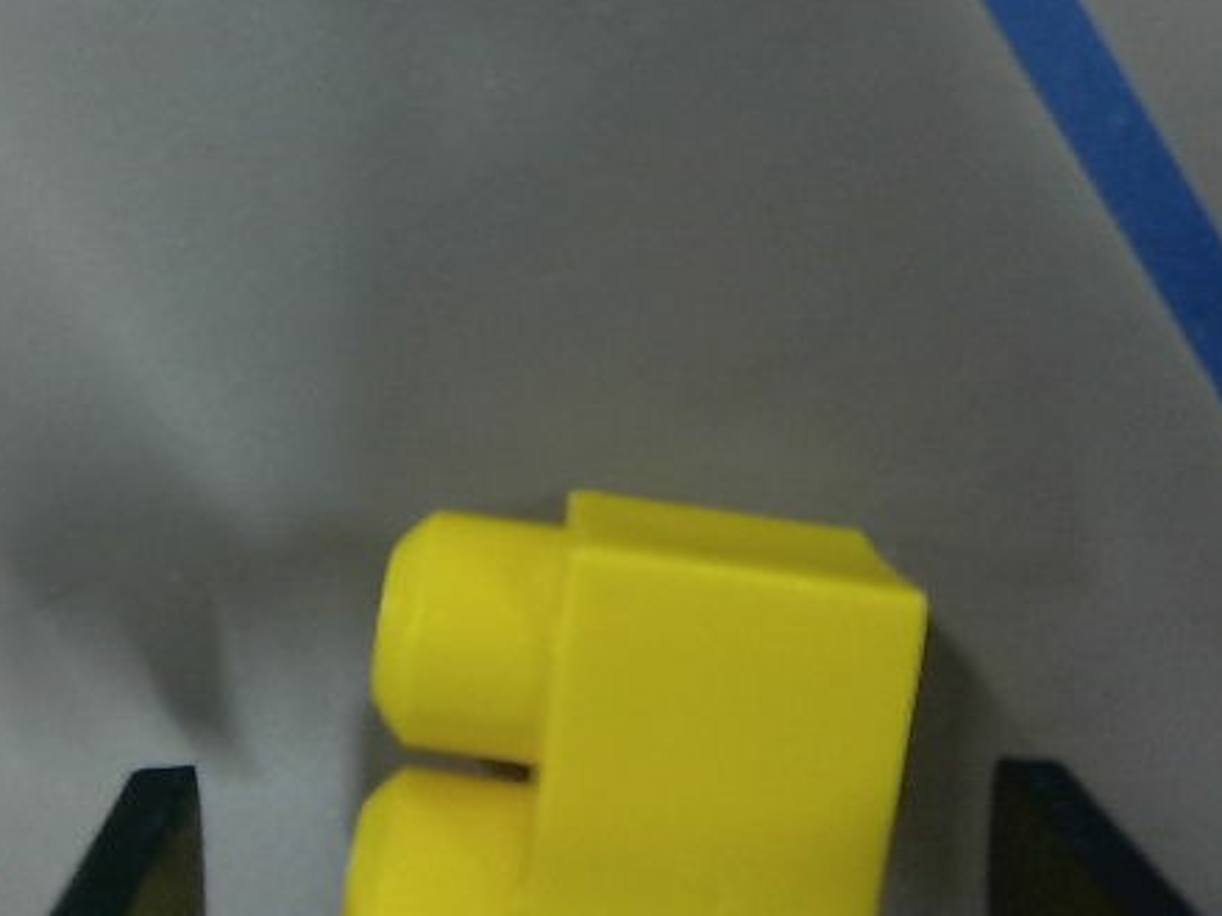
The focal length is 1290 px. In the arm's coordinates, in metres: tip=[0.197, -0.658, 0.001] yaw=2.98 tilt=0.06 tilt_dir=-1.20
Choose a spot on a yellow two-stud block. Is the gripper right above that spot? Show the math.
Yellow two-stud block: pixel (722, 736)
Where the gripper would land: (602, 781)
Error right in the image: about 0.010 m
Error up in the image: about 0.019 m
Image right, in the arm's axes = (cos(yaw), sin(yaw)) = (cos(2.98), sin(2.98)) = (-0.987, 0.161)
Image up, in the arm's axes = (-sin(yaw), cos(yaw)) = (-0.161, -0.987)
Move = error right * image right + error up * image up = 0.010 * (-0.987, 0.161) + 0.019 * (-0.161, -0.987) = (-0.013, -0.017) m
Goal = tip + move = (0.197, -0.658) + (-0.013, -0.017) = (0.184, -0.675) m
Distance to move = sqrt((-0.013)^2 + (-0.017)^2) = 0.021 m
Lined up (within 0.02 m)? 0.021 >= 0.02, so no
